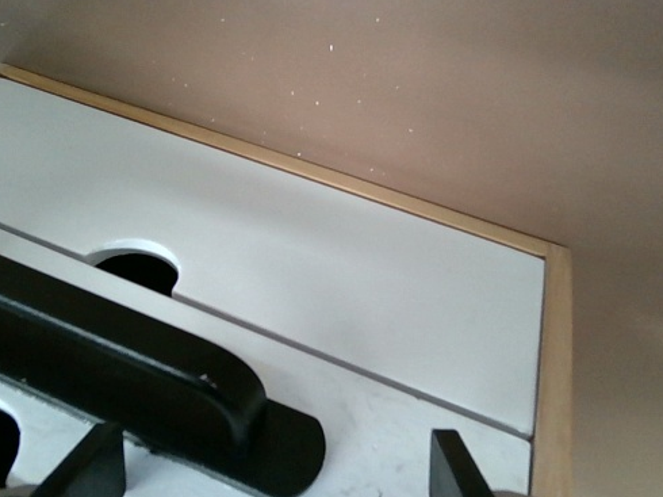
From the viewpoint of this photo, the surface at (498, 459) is 16.1 centimeters away.
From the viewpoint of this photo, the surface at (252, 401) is 13.4 centimeters away.
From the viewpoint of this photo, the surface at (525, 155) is 23.4 centimeters away.
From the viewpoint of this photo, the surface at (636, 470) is 32.9 centimeters away.
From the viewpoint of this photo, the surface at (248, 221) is 23.0 centimeters away.
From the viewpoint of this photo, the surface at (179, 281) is 19.6 centimeters away.
